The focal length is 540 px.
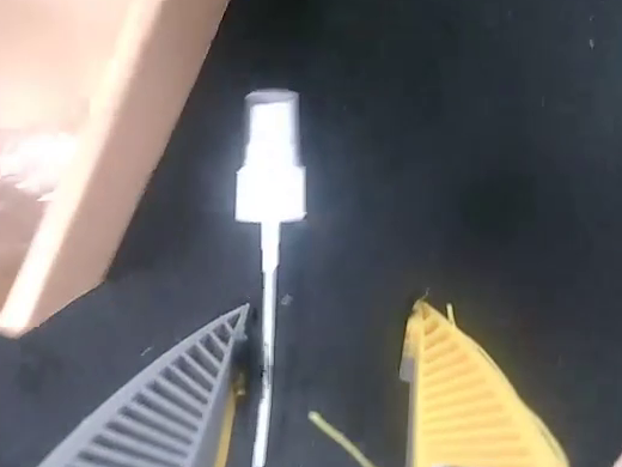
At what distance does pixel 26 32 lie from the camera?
0.732ft

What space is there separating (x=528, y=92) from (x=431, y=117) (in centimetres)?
3.5

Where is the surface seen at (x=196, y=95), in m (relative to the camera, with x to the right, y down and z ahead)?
(-0.044, -0.054, 0.214)

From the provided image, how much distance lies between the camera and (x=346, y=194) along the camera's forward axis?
20.9cm

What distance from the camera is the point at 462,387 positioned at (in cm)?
10.3

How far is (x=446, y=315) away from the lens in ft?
0.68

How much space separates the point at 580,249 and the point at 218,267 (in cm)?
14.0

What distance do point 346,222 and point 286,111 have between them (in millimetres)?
47

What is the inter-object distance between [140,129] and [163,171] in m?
0.04

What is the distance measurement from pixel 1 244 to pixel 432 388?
178mm

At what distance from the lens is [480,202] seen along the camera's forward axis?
7.90 inches

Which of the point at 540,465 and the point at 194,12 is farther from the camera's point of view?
the point at 194,12

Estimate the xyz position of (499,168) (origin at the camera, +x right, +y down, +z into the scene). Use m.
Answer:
(0.069, -0.024, 0.198)

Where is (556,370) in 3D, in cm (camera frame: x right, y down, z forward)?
(9.5, 5.3, 20.5)

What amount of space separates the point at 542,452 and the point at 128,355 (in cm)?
18.6

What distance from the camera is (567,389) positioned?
0.20 metres

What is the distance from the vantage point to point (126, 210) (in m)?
0.21

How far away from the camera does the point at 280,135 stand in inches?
7.82

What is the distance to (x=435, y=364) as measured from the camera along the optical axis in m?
0.11

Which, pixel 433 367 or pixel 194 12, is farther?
pixel 194 12

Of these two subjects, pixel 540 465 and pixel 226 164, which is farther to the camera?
pixel 226 164
